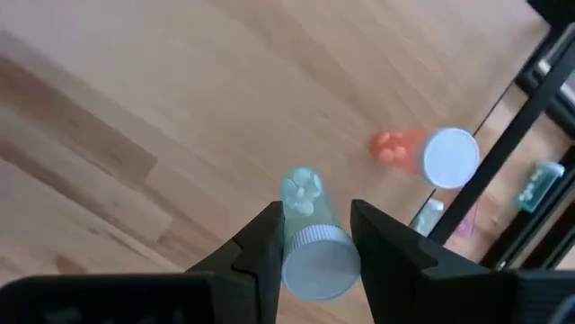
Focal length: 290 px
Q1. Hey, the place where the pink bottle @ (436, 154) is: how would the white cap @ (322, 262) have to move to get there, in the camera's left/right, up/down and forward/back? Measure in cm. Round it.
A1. 5 cm to the right, 3 cm up, 3 cm forward

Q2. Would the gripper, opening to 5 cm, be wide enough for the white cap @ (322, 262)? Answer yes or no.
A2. yes

